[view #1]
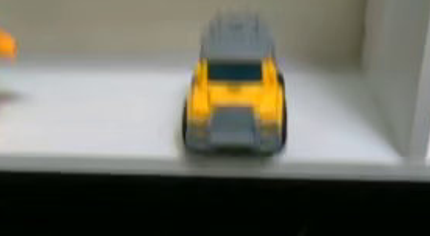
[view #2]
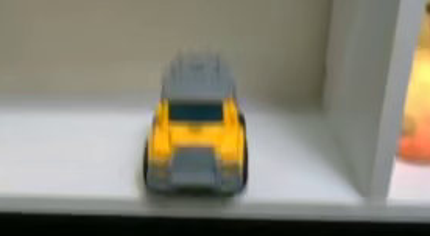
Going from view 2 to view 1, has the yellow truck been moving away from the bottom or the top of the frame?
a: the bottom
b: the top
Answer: a
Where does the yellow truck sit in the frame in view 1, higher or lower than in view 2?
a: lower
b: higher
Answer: b
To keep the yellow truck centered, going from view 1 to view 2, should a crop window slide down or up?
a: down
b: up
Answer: a
